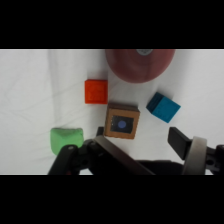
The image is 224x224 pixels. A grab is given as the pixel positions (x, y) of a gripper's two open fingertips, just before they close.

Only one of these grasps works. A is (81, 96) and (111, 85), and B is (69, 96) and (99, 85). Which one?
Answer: A

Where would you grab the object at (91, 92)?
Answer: [[82, 90], [111, 91]]

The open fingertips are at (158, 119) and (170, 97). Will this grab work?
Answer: Yes

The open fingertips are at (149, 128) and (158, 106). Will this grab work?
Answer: No

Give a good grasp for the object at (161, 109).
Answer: [[152, 117], [168, 94]]

